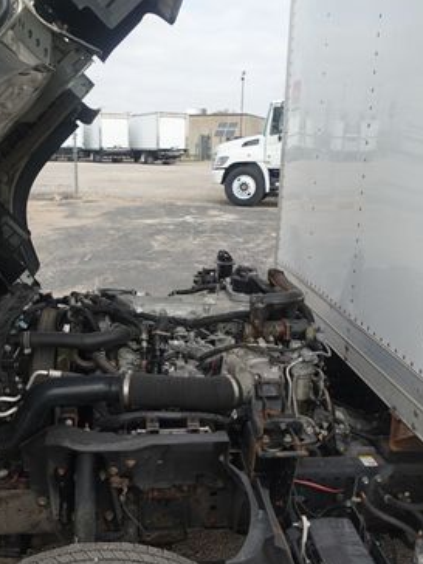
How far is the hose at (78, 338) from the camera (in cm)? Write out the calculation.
Edges: (22, 344), (136, 335)
Physical size ≈ 37.7 cm
Apparent size = √((136 − 22)² + (344 − 335)²) = 114 px
Focal length ≈ 550 px
Distance from the camera = focal length × physical size / apparent size = 550 × 37.7 / 114 = 181.9 cm
